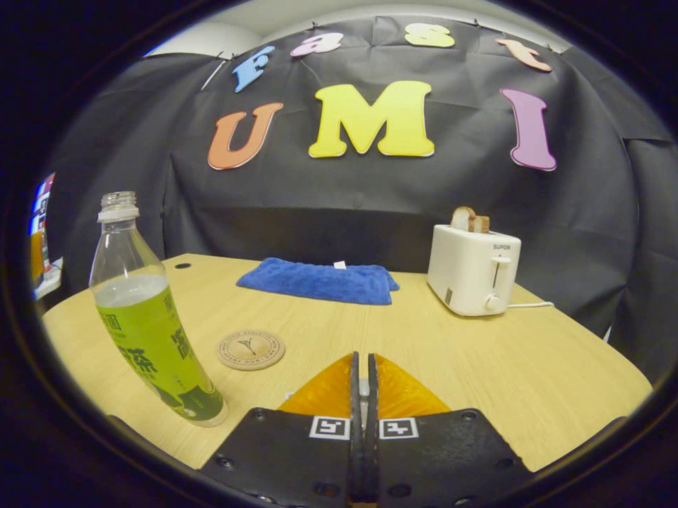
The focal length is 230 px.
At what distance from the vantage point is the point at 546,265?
437mm

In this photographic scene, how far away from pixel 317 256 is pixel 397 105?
22.22 inches

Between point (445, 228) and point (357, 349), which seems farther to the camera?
point (445, 228)

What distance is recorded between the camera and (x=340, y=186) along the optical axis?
1.945ft

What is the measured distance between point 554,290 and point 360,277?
1.925 feet

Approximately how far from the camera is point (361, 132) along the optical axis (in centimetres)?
55.1

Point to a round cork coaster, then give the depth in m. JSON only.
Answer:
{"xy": [251, 349], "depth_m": 0.246}

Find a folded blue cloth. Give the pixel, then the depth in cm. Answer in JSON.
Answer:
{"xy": [318, 280], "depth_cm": 49.7}

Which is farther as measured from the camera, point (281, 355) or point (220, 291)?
point (220, 291)

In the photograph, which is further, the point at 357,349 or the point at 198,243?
the point at 198,243

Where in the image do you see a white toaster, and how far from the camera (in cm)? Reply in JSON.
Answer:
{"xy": [474, 271], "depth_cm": 31.9}

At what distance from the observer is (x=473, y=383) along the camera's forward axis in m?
0.176

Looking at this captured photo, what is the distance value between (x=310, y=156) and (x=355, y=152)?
13.6 centimetres

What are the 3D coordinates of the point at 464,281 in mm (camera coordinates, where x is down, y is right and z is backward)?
(51, 209, -333)

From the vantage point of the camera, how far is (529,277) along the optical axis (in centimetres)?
47.7

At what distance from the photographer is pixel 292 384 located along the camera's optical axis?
0.640 feet

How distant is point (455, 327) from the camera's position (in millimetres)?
311

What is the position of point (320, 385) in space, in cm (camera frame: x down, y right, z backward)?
(7.8, -1.2, -10.0)

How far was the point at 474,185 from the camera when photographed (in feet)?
1.559

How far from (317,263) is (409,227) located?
11.32 inches

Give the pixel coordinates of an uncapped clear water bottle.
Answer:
(149, 331)
